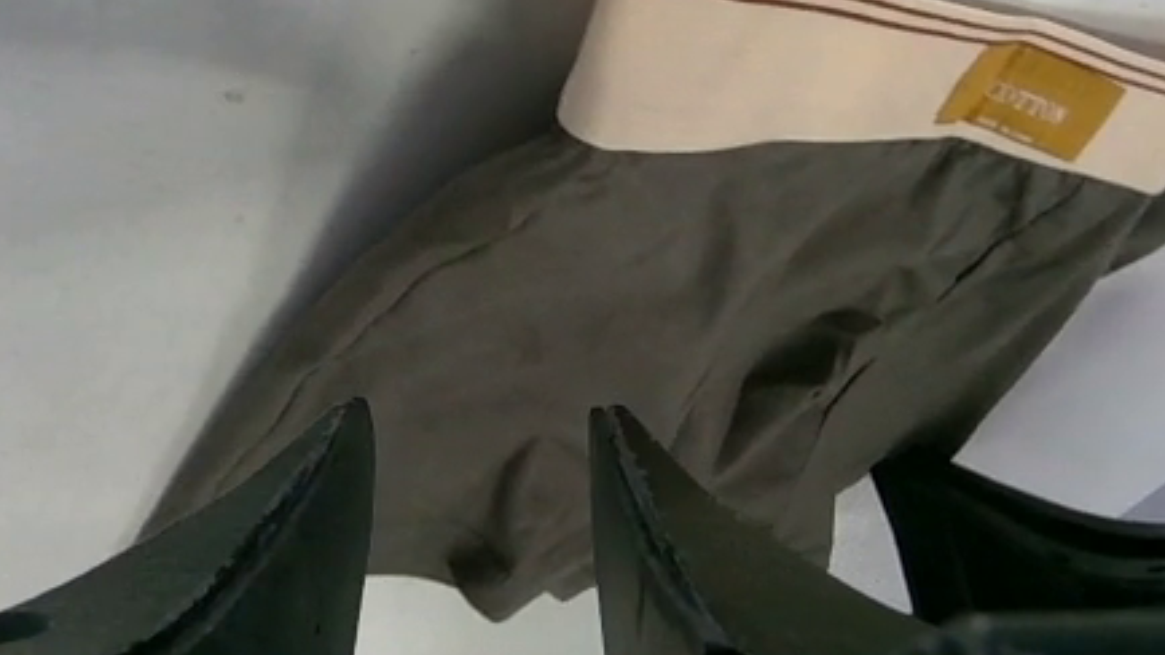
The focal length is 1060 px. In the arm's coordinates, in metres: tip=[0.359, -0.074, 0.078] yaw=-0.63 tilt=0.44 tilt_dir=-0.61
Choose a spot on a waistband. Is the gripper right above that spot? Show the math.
Waistband: pixel (720, 46)
Where the gripper would land: (337, 127)
Offset right in the picture ≈ 0.074 m
Offset up in the picture ≈ 0.001 m
Picture right, in the arm's axes = (cos(yaw), sin(yaw)) = (cos(-0.63), sin(-0.63)) = (0.808, -0.589)
Picture up, in the arm's axes = (-sin(yaw), cos(yaw)) = (0.589, 0.808)
Move = offset right · picture right + offset up · picture up = 0.074 · (0.808, -0.589) + 0.001 · (0.589, 0.808) = (0.060, -0.043) m
Goal = tip + move = (0.359, -0.074) + (0.060, -0.043) = (0.419, -0.117) m
Distance to move = √(0.060² + (-0.043)²) = 0.074 m
Lined up (within 0.02 m)? 0.074 ≥ 0.02, so no
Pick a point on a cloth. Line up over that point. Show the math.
Cloth: pixel (822, 199)
Where the gripper would land: (337, 127)
Offset right in the picture ≈ 0.117 m
Offset up in the picture ≈ -0.062 m
Picture right, in the arm's axes = (cos(yaw), sin(yaw)) = (cos(-0.63), sin(-0.63)) = (0.808, -0.589)
Picture up, in the arm's axes = (-sin(yaw), cos(yaw)) = (0.589, 0.808)
Move = offset right · picture right + offset up · picture up = 0.117 · (0.808, -0.589) + (-0.062) · (0.589, 0.808) = (0.058, -0.119) m
Goal = tip + move = (0.359, -0.074) + (0.058, -0.119) = (0.417, -0.193) m
Distance to move = √(0.058² + (-0.119)²) = 0.132 m
Lined up already (within 0.02 m)? 0.132 ≥ 0.02, so no
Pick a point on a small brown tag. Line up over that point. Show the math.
Small brown tag: pixel (1042, 100)
Where the gripper would land: (337, 127)
Offset right in the picture ≈ 0.178 m
Offset up in the picture ≈ -0.049 m (as if seen from straight overhead; perspective puts the point's pixel above the landing spot)
Picture right, in the arm's axes = (cos(yaw), sin(yaw)) = (cos(-0.63), sin(-0.63)) = (0.808, -0.589)
Picture up, in the arm's axes = (-sin(yaw), cos(yaw)) = (0.589, 0.808)
Move = offset right · picture right + offset up · picture up = 0.178 · (0.808, -0.589) + (-0.049) · (0.589, 0.808) = (0.115, -0.144) m
Goal = tip + move = (0.359, -0.074) + (0.115, -0.144) = (0.474, -0.218) m
Distance to move = √(0.115² + (-0.144)²) = 0.184 m
Lined up already (within 0.02 m)? 0.184 ≥ 0.02, so no
